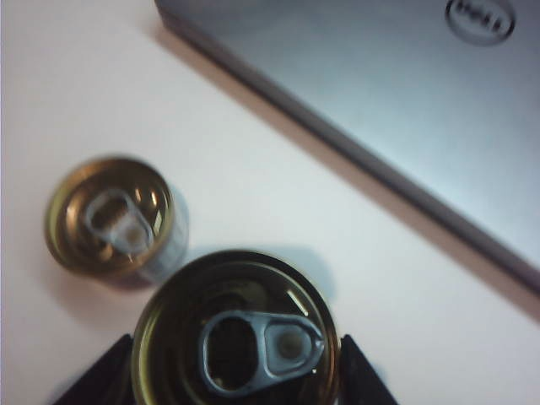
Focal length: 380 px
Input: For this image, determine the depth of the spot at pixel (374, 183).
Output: Approximately 21.1 centimeters.
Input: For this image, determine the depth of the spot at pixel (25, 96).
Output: Approximately 23.2 centimeters.
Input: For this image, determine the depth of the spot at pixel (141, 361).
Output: Approximately 9.8 centimeters.
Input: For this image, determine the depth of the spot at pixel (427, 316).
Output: Approximately 18.5 centimeters.
